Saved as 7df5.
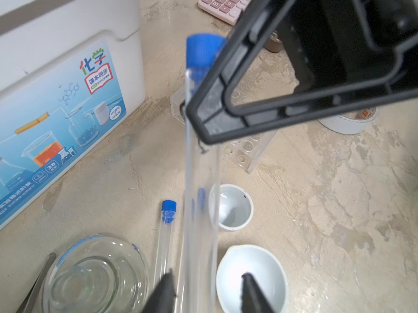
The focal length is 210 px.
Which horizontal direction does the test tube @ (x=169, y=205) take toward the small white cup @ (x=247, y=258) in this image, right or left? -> Right
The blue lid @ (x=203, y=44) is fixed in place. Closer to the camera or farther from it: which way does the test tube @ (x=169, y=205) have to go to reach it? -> Closer
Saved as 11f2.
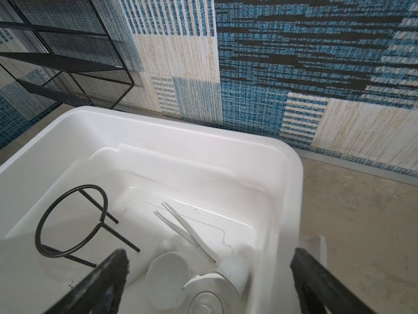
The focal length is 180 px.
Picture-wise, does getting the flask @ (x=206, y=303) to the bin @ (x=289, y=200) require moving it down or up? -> Up
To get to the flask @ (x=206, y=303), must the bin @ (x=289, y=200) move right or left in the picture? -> Left
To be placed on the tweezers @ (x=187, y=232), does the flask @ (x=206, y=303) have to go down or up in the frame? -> Up
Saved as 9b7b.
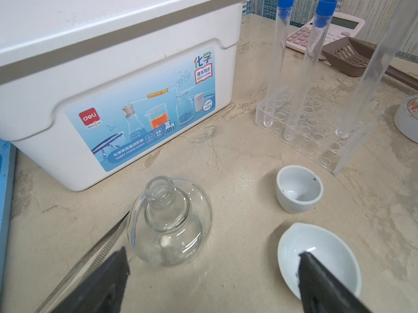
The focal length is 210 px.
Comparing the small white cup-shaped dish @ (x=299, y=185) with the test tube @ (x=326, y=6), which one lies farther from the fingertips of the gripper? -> The test tube
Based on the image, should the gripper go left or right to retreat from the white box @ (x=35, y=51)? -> Right
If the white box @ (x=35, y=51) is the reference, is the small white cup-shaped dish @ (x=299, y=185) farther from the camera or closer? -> Farther
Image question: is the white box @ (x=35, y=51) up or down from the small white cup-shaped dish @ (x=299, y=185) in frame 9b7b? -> Up
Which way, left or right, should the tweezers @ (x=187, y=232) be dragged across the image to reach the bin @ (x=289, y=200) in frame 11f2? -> Right
